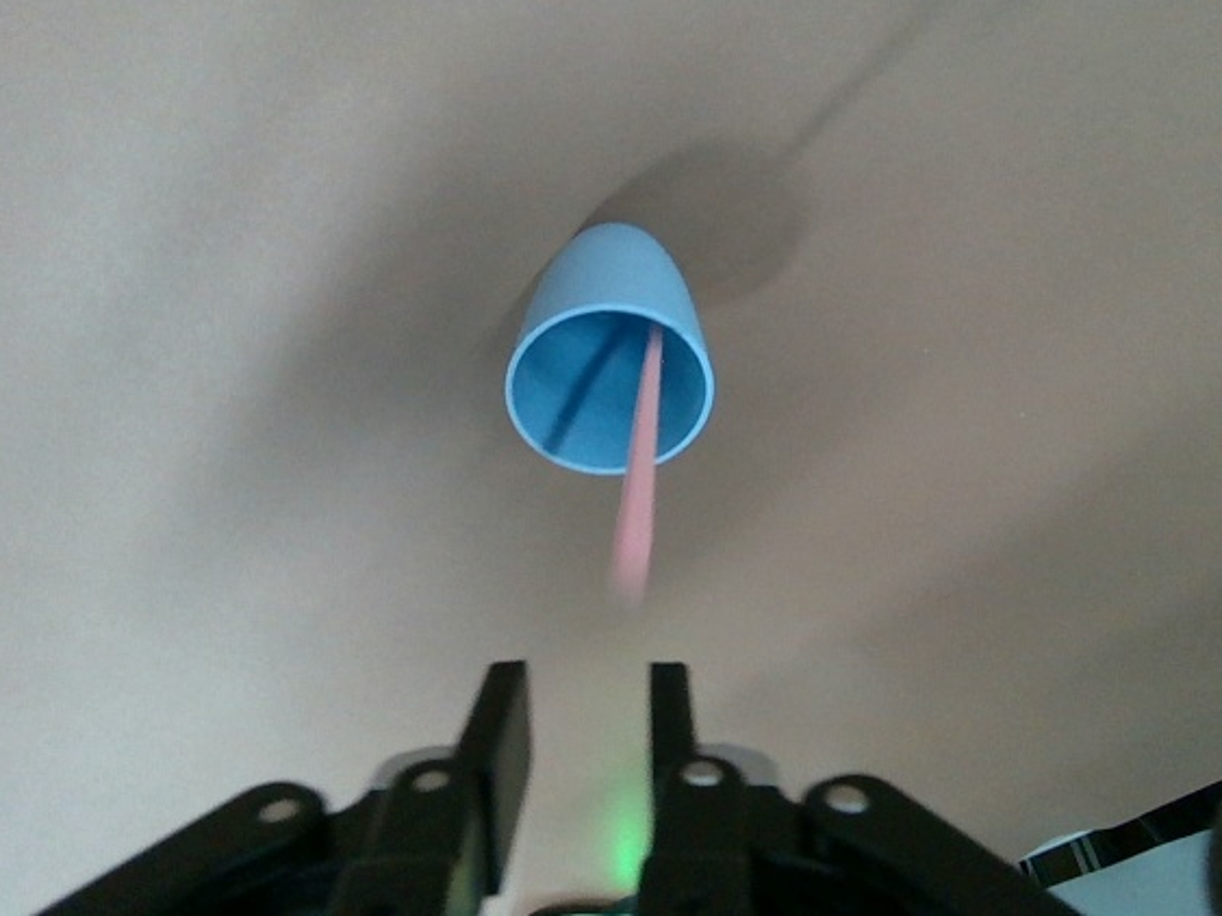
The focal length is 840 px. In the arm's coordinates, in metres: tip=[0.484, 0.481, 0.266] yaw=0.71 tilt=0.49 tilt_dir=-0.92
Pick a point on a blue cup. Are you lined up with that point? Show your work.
Blue cup: pixel (611, 285)
Spot straight below the gripper: (621, 291)
Error right in the picture ≈ -0.004 m
Error up in the picture ≈ 0.003 m
Picture right, in the arm's axes = (cos(yaw), sin(yaw)) = (cos(0.71), sin(0.71)) = (0.758, 0.652)
Picture up, in the arm's axes = (-sin(yaw), cos(yaw)) = (-0.652, 0.758)
Move = error right * picture right + error up * picture up = -0.004 * (0.758, 0.652) + 0.003 * (-0.652, 0.758) = (-0.005, 0.000) m
Target = tip + move = (0.484, 0.481) + (-0.005, 0.000) = (0.479, 0.481) m
Distance to move = sqrt((-0.005)^2 + 0.000^2) = 0.005 m
Lined up (within 0.02 m)? 0.005 < 0.02, so yes
